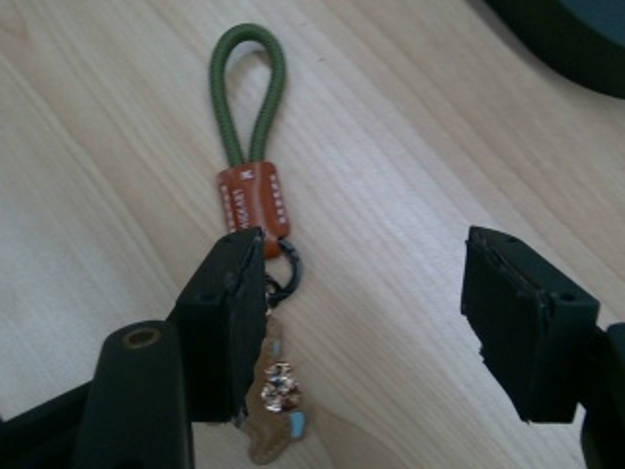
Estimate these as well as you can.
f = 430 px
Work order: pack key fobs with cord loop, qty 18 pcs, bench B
> how far past the keychain near (252, 206) is point (178, 32), depth-wise
Measure in m.
0.027 m
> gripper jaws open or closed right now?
open
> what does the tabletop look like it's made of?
It looks like light wood or a wood-grain laminate.
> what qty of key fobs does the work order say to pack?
18 pcs
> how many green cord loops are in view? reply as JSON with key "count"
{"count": 1}
